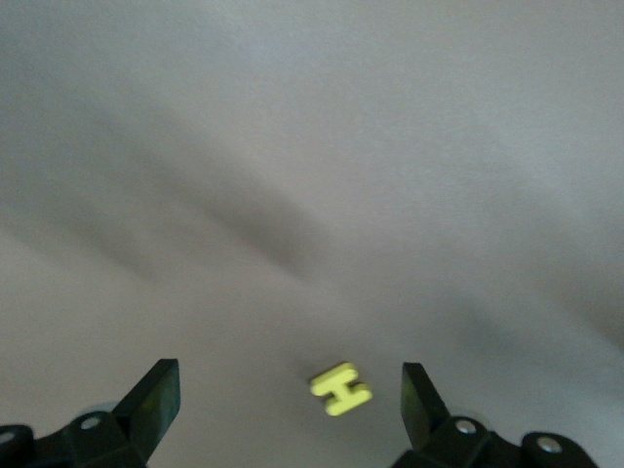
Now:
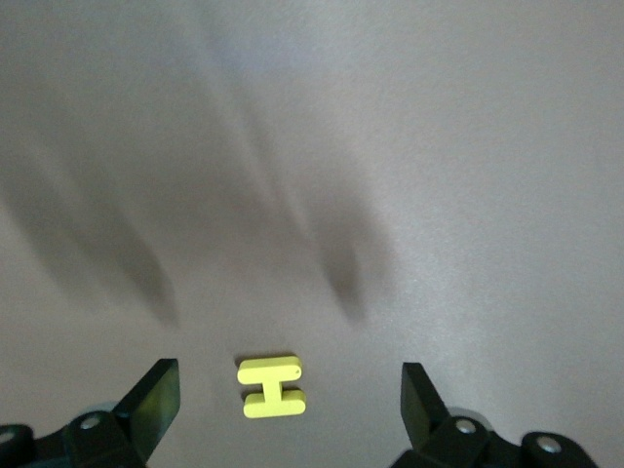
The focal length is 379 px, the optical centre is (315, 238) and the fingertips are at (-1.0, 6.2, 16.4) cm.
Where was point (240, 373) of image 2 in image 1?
[312, 389]
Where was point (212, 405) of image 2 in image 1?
[299, 411]
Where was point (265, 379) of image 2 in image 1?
[332, 386]
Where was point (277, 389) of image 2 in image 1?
[344, 389]
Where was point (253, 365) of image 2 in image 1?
[318, 380]
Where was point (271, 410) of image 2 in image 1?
[347, 405]
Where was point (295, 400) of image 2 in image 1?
[361, 391]
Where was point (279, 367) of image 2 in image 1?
[338, 374]
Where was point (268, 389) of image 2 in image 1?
[337, 392]
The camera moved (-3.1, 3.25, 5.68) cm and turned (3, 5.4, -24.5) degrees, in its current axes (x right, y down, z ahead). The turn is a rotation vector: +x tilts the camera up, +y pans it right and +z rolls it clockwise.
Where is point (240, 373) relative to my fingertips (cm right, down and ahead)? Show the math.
In image 1: (312, 389)
Lens distortion: small
Without the rotation = (312, 389) rotated by (-3, -5.4, 24.5) degrees = (208, 391)
Parallax in x = 208 - 240 = -32 px
Pixels from centre = 208 - 315 = -107 px
Depth = (focal length * move right - pixels from centre * move ahead) / parallax = (379 * (-3.1) - (-107) * 5.68) / (-32) = (-1174.9 - (-607.76)) / (-32) = -567.14 / (-32) = 17.7 cm
Right of the camera = (x - centre x) * depth / focal length = (240 - 315) * 17.7 / 379 = -3.5 cm
Down from the camera = (y - centre y) * depth / focal length = (373 - 238) * 17.7 / 379 = 6.3 cm
From the fingertips = (right, down, depth) - fingertips = (-3.5, 6.3, 17.7) - (-1.0, 6.2, 16.4) = (-2.5, 0.1, 1.3) cm
Between the fingers? maybe
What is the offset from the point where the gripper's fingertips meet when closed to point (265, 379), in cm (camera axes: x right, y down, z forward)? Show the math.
In image 1: (332, 386)
Lens distortion: small
Without the rotation = (332, 386) rotated by (-3, -5.4, 24.5) degrees = (228, 396)
Parallax in x = 228 - 265 = -37 px
Pixels from centre = 228 - 315 = -87 px
Depth = (focal length * move right - pixels from centre * move ahead) / parallax = (379 * (-3.1) - (-87) * 5.68) / (-37) = (-1174.9 - (-494.16)) / (-37) = -680.74 / (-37) = 18.4 cm
Right of the camera = (x - centre x) * depth / focal length = (265 - 315) * 18.4 / 379 = -2.4 cm
Down from the camera = (y - centre y) * depth / focal length = (379 - 238) * 18.4 / 379 = 6.8 cm
From the fingertips = (right, down, depth) - fingertips = (-2.4, 6.8, 18.4) - (-1.0, 6.2, 16.4) = (-1.4, 0.6, 2.0) cm
Between the fingers? no
